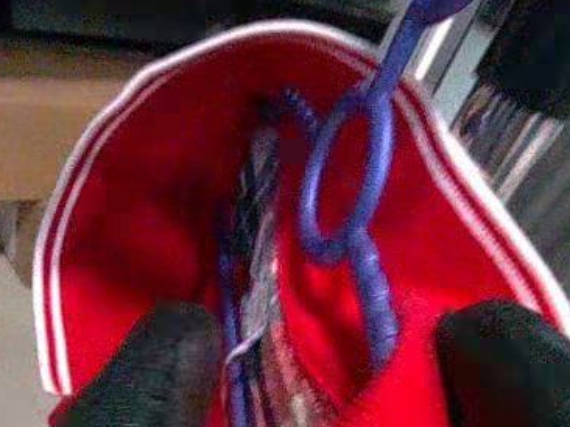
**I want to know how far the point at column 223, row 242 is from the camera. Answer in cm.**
Looks like 20.5 cm.

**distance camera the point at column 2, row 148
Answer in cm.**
That's 103.2 cm.

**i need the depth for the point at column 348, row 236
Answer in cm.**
I'd say 10.9 cm.

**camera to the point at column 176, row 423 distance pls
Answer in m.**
It's roughly 0.068 m from the lens.

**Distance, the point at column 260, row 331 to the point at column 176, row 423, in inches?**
About 2.9 in, straight-line.

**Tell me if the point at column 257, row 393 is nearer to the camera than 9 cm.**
No.

